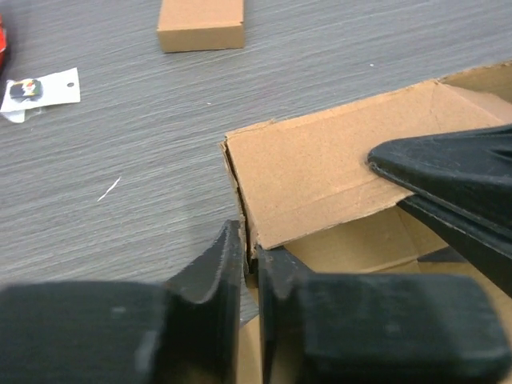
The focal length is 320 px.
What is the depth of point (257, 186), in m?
0.120
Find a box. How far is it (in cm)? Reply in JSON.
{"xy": [190, 24], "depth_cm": 29.4}
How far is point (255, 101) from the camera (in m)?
0.279
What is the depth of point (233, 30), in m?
0.294
